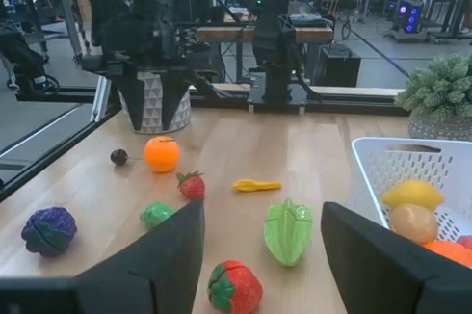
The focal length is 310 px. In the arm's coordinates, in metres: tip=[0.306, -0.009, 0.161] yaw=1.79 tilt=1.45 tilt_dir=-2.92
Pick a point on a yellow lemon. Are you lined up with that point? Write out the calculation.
Yellow lemon: at (414, 192)
Where the gripper would land if it went straight down: below the image
Gap right in the image ≈ 0.192 m
Gap up in the image ≈ 0.213 m
Image right, in the arm's axes = (cos(yaw), sin(yaw)) = (cos(1.79), sin(1.79)) = (-0.217, 0.976)
Image up, in the arm's axes = (-sin(yaw), cos(yaw)) = (-0.976, -0.217)
Move = gap right · image right + gap up · image up = 0.192 · (-0.217, 0.976) + 0.213 · (-0.976, -0.217) = (-0.250, 0.141) m
Goal = tip + move = (0.306, -0.009) + (-0.250, 0.141) = (0.056, 0.132) m
Distance to move = √((-0.250)² + 0.141²) = 0.287 m
Lined up (within 0.02 m)? 0.287 ≥ 0.02, so no
